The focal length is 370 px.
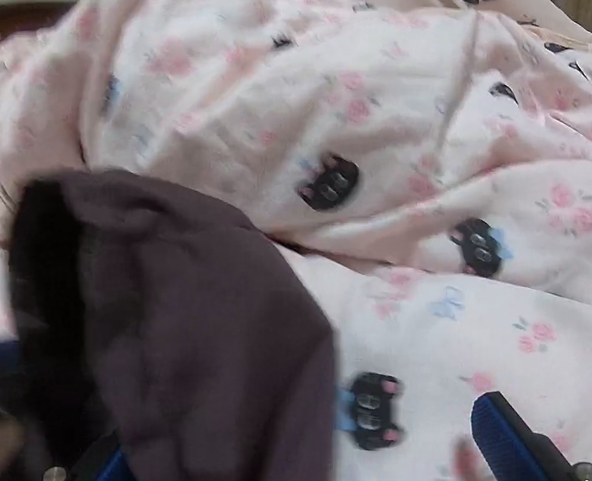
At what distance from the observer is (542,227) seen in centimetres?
16.0

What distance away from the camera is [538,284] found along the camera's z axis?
15.4 centimetres

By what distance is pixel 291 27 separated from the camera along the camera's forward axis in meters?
0.256

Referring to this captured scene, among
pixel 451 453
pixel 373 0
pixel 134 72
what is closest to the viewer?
pixel 451 453

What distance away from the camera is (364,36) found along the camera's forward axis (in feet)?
0.611

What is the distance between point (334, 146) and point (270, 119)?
35 mm

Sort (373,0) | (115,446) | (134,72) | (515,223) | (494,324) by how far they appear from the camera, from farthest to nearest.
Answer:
(373,0)
(134,72)
(515,223)
(494,324)
(115,446)

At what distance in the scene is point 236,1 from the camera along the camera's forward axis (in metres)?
0.226

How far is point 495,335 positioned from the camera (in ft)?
0.470

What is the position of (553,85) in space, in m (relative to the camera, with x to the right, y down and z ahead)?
(0.186, -0.124, 0.206)

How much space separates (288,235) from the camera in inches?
8.25

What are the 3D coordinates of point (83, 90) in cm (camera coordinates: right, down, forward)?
(-16.1, -11.9, 22.9)

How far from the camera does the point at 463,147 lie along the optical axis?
0.177m

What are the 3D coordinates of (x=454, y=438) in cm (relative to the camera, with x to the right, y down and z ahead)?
(6.5, 8.0, 12.4)

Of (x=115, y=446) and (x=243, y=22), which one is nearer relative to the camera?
(x=115, y=446)

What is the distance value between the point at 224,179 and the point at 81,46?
0.167 metres

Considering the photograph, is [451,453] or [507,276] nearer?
[451,453]

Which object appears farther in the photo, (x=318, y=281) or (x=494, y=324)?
(x=318, y=281)

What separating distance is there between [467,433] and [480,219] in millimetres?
111

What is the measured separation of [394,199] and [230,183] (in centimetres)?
8.8

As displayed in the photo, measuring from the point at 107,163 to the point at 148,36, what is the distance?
0.294ft

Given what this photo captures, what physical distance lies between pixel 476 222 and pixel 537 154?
0.056m

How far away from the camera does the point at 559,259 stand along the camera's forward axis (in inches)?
5.95
